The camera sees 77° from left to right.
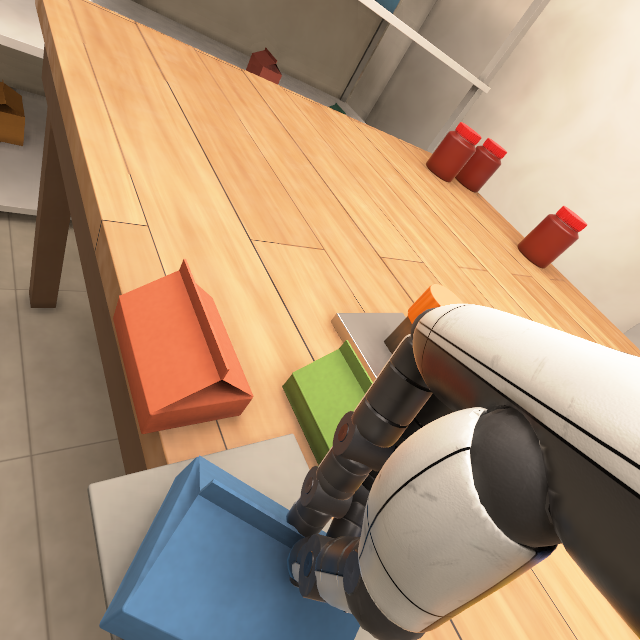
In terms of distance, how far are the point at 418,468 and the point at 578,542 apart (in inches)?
1.42

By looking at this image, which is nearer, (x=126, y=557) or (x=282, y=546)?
(x=282, y=546)

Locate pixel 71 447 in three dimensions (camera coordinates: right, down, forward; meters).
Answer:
(-0.684, 0.351, 1.106)

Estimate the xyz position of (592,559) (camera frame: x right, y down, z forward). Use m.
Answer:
(0.050, 0.044, 0.073)

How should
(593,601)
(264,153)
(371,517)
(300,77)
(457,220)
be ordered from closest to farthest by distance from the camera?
(371,517)
(593,601)
(264,153)
(457,220)
(300,77)

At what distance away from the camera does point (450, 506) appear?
0.095 metres

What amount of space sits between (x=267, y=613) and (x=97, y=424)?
1172 millimetres

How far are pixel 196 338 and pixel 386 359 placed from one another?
0.877 feet

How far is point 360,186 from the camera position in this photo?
38.17 inches

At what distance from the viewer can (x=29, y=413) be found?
3.642ft

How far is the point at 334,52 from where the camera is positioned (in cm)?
250.4

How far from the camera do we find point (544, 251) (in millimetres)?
1290

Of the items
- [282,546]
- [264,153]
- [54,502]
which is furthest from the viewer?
[54,502]

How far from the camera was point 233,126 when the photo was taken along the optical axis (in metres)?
0.819

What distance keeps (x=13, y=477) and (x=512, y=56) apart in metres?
2.961

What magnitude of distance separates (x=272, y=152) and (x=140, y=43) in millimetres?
383

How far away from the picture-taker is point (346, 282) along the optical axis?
62.8cm

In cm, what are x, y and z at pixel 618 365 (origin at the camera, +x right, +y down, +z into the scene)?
(6.4, 1.0, 8.6)

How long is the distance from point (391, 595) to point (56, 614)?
1.119 metres

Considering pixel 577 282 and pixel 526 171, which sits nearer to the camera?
pixel 577 282

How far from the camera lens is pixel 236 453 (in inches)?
13.09

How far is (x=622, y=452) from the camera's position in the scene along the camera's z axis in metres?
0.072

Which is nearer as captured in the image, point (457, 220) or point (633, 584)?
point (633, 584)
